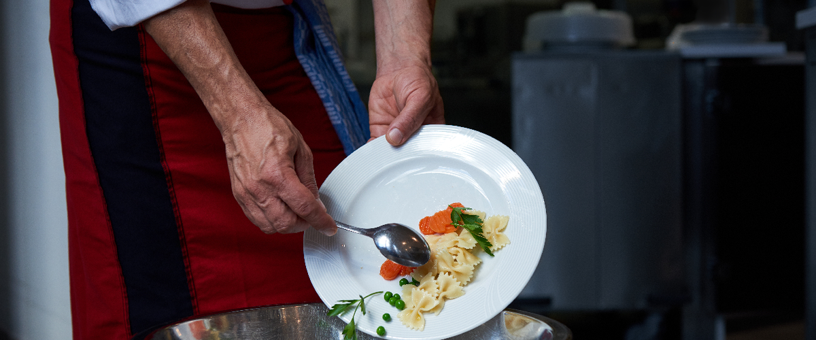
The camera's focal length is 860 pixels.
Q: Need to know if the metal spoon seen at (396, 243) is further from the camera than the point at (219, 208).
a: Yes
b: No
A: b
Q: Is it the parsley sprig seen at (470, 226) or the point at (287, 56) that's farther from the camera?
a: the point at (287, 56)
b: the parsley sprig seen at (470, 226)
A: a
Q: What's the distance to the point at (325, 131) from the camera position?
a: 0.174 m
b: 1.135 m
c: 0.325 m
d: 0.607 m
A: b
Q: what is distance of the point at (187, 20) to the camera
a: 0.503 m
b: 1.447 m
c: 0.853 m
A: c
